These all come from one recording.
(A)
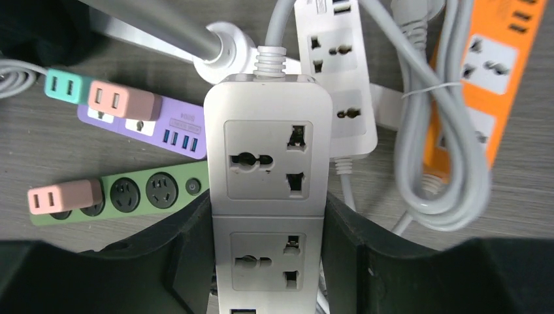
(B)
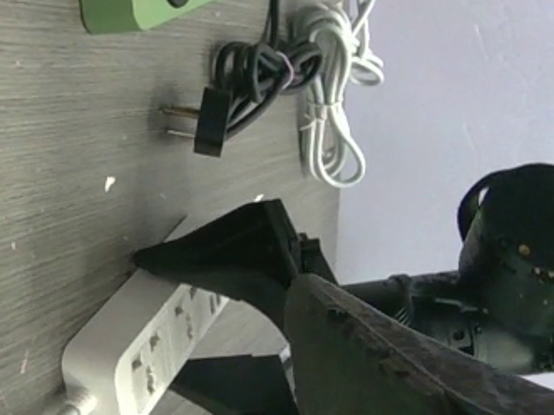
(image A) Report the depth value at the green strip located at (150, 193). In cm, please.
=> 28.0 cm
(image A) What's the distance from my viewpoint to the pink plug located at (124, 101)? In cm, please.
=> 22.9 cm
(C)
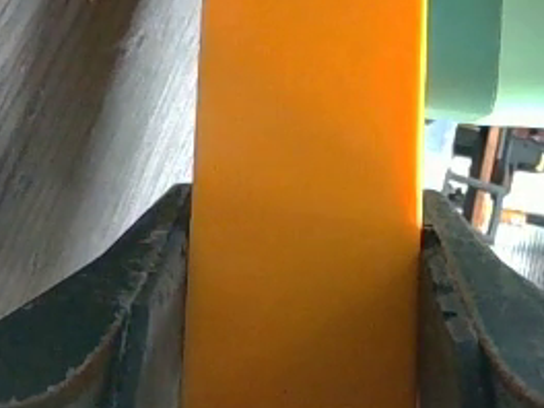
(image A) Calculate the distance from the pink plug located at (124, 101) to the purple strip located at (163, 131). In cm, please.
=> 5.0 cm
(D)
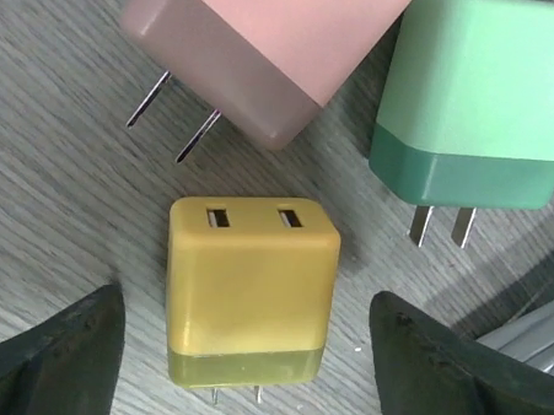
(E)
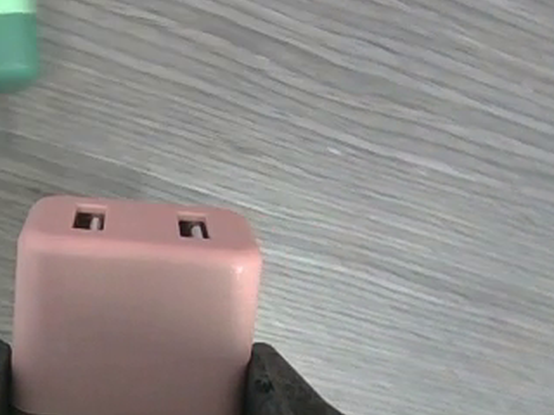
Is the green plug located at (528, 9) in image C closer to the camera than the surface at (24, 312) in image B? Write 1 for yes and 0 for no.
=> 1
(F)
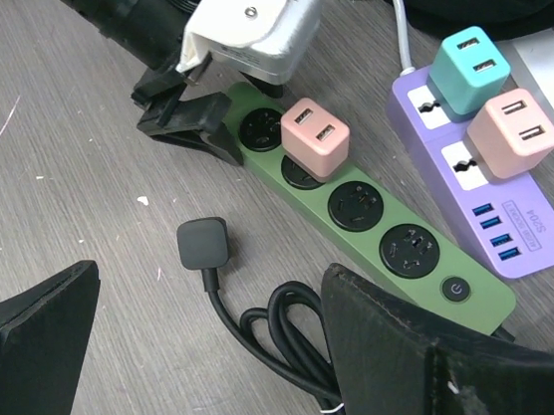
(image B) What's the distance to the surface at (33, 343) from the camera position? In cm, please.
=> 31.9 cm
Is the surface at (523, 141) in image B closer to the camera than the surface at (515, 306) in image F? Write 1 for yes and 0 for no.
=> 0
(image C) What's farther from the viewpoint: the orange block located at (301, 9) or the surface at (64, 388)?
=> the orange block located at (301, 9)
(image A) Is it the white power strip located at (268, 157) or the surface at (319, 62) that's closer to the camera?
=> the white power strip located at (268, 157)
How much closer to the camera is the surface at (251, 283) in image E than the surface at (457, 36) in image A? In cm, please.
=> 5.7 cm
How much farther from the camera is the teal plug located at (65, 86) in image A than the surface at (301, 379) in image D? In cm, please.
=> 10.4 cm
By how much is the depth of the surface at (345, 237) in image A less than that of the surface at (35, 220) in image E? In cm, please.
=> 3.1 cm
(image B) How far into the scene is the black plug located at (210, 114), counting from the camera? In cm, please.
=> 40.9 cm
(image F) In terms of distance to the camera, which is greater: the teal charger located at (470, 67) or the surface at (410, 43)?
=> the surface at (410, 43)
